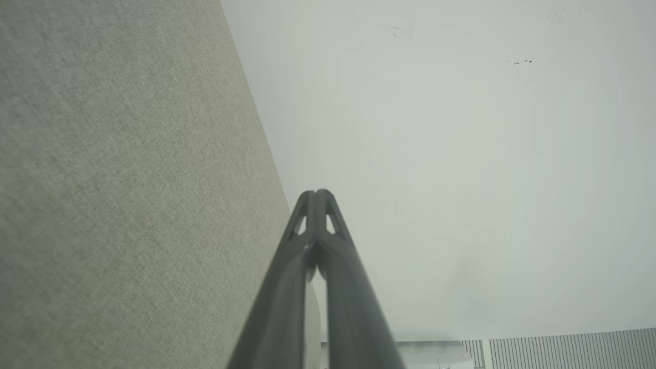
pixel (481, 262) or pixel (413, 137) in front	pixel (413, 137)
pixel (545, 14) depth (millimeters)	489
camera range to pixel (171, 304) (millimeters)	193
pixel (28, 242) distance from lens (millimeters)	115
